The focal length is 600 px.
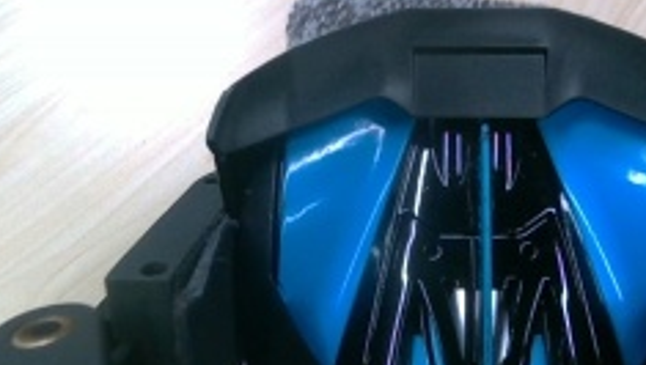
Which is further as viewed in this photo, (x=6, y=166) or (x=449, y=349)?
(x=6, y=166)

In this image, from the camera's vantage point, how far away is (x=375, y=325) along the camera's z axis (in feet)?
0.245

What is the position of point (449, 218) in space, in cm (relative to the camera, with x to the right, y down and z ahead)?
(1.6, 0.4, 7.4)

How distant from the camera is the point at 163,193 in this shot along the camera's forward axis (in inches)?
10.49

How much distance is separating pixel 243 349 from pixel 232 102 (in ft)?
0.111

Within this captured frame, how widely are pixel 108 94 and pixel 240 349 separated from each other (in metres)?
0.243

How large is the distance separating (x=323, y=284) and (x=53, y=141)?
0.246 meters

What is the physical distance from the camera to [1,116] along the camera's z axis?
0.300 m

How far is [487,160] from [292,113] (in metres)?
0.025

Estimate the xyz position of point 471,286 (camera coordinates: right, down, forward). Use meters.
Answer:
(0.018, 0.013, 0.072)

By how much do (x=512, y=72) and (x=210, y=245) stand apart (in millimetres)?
44

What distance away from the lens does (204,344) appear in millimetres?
74

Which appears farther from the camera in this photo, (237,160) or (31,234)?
(31,234)

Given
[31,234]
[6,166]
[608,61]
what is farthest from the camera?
[6,166]

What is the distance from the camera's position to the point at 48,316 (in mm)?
73

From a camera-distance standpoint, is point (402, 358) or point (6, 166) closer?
point (402, 358)

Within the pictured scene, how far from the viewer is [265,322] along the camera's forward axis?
0.266 ft

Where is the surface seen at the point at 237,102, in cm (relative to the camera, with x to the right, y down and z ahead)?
(-1.1, -1.0, 8.0)

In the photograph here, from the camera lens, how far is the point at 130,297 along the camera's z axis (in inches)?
2.78

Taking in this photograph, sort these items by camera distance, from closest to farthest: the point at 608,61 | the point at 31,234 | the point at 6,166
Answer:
the point at 608,61 < the point at 31,234 < the point at 6,166

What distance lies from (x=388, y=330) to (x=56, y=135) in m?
0.254

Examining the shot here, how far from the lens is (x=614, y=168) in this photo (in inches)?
2.70

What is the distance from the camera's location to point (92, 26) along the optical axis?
0.328 meters
